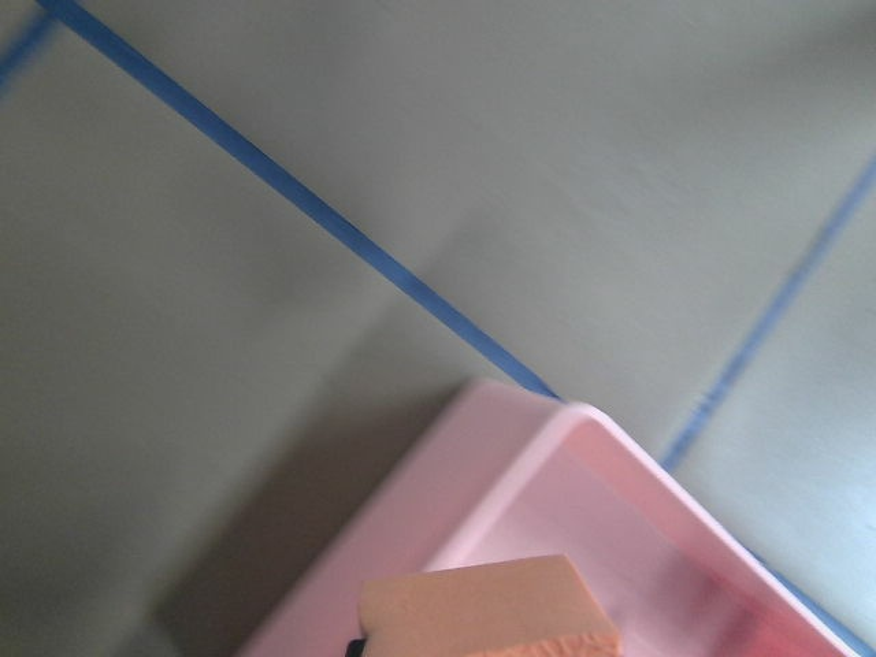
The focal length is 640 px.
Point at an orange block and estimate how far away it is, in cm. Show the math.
Location: (493, 617)
Opposite edges: (359, 606), (600, 606)
Span in the image = 600 − 359 = 241 px
Actual span ≈ 6.1 cm
Distance = focal length × actual span / span in the image = 640 × 6.1 / 241 = 16.2 cm
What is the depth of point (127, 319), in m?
0.292
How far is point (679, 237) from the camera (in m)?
0.395
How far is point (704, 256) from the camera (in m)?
0.405
